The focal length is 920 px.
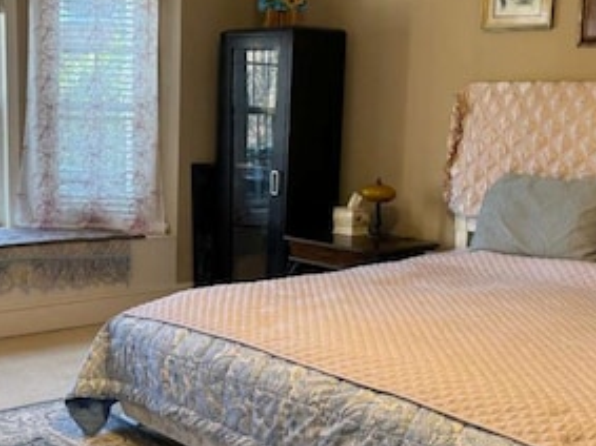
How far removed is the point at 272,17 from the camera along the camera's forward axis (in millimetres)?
5292

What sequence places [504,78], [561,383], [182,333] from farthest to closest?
[504,78] → [182,333] → [561,383]

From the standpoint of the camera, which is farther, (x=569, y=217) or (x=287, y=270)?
(x=287, y=270)

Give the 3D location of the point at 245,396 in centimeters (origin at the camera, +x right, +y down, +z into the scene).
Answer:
(-17, 54, 284)

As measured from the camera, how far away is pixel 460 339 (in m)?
2.93

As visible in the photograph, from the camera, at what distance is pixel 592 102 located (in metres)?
4.28

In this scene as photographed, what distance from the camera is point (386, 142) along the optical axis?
17.1 ft

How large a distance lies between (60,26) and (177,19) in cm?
70

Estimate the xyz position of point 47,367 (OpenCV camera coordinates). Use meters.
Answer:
(-1.23, 0.71, 4.40)

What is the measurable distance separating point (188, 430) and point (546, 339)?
47.0 inches

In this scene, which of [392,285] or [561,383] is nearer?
[561,383]

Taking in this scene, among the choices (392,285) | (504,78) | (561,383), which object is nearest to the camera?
(561,383)

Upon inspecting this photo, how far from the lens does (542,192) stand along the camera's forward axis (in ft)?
14.0

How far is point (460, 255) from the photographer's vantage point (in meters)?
4.34

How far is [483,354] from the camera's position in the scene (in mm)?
2776

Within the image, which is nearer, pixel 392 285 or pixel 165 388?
pixel 165 388

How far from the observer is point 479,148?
4674 mm

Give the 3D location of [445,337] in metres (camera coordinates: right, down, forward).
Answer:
(0.46, 0.36, 2.95)

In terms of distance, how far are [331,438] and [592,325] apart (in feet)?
3.45

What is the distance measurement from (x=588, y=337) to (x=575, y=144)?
5.17 ft

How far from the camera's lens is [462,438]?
2310mm

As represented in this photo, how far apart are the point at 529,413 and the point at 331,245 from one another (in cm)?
246

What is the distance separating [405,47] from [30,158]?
225 cm
